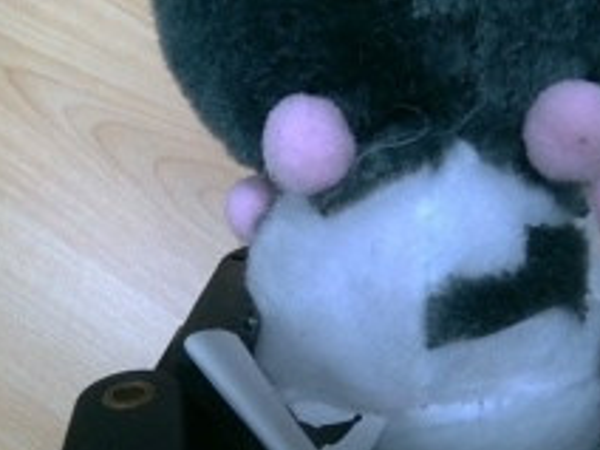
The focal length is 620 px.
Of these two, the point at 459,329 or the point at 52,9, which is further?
the point at 52,9

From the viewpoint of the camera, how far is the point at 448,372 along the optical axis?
65mm

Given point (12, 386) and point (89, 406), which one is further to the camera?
point (12, 386)

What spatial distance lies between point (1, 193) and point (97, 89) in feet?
0.19

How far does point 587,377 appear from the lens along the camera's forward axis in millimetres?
70

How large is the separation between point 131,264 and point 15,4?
0.387ft

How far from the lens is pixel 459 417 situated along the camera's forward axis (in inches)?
2.59

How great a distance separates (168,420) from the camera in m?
0.07

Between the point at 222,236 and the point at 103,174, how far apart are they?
55mm

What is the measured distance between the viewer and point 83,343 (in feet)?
0.82

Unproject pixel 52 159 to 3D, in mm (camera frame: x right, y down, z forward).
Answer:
(-99, -26, 260)

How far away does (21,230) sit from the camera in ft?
0.86

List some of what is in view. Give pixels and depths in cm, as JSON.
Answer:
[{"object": "small plush toy", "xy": [434, 341], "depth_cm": 6.4}]

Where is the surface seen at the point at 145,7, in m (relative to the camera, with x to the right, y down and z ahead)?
(-0.060, -0.085, 0.255)

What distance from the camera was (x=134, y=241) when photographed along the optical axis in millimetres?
250

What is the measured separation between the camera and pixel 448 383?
6.5 centimetres
